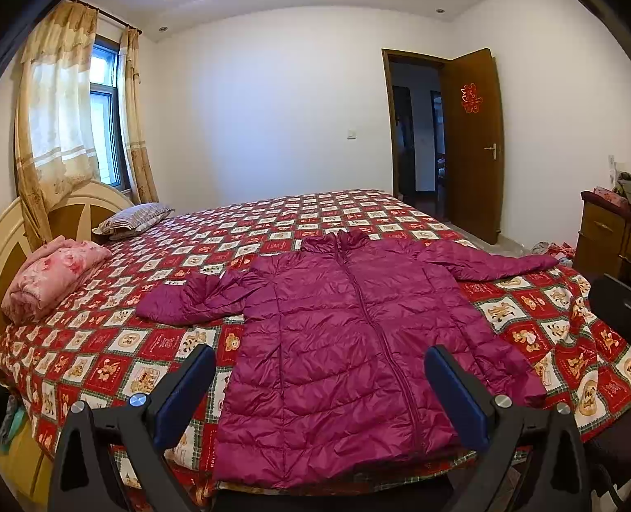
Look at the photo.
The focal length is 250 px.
Query: Find the striped pillow and give the pixel.
Result: (132, 219)
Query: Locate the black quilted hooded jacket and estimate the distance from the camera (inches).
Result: I can't see the black quilted hooded jacket here.
Query: Let me know the depth of the magenta quilted puffer jacket at (341, 343). Roughly is fine. Reply in plain English.
Result: Close to 14in.
